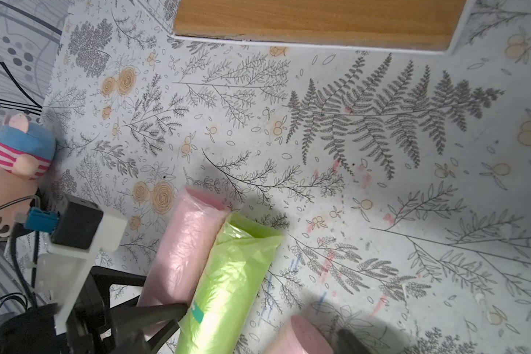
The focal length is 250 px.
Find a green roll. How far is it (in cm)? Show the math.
Position in the image: (247, 242)
Endpoints: (193, 298), (245, 321)
Apparent size = √((245 - 193)² + (321 - 298)²) = 57 px
Physical size ≈ 5.0 cm
Depth = focal length · physical size / apparent size = 250 · 5.0 / 57 = 21.9 cm
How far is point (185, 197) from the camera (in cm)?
23.8
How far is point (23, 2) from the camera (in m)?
0.442
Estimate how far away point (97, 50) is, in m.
0.396
